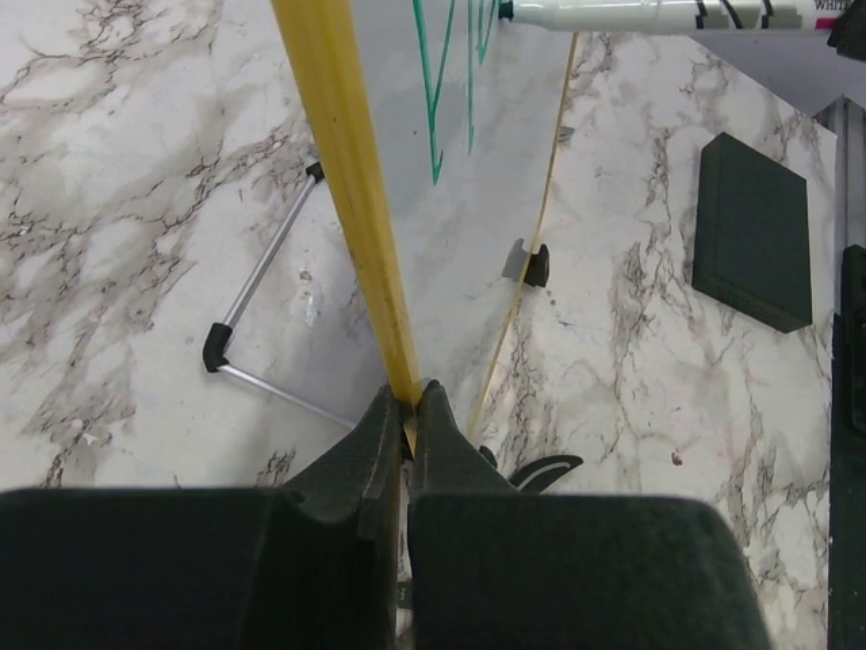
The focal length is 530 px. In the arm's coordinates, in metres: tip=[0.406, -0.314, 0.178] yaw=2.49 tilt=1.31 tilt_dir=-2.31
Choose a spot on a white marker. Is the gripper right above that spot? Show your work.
White marker: pixel (720, 20)
Spot straight below the gripper: (336, 480)
Offset right in the image ~ 0.041 m
Offset up in the image ~ 0.059 m
Image right, in the arm's axes = (cos(yaw), sin(yaw)) = (cos(2.49), sin(2.49)) = (-0.795, 0.606)
Image up, in the arm's axes = (-sin(yaw), cos(yaw)) = (-0.606, -0.795)
Move = offset right * image right + offset up * image up = 0.041 * (-0.795, 0.606) + 0.059 * (-0.606, -0.795) = (-0.068, -0.022) m
Goal = tip + move = (0.406, -0.314) + (-0.068, -0.022) = (0.338, -0.336) m
Distance to move = sqrt((-0.068)**2 + (-0.022)**2) = 0.071 m
Lined up (within 0.02 m)? 0.071 >= 0.02, so no
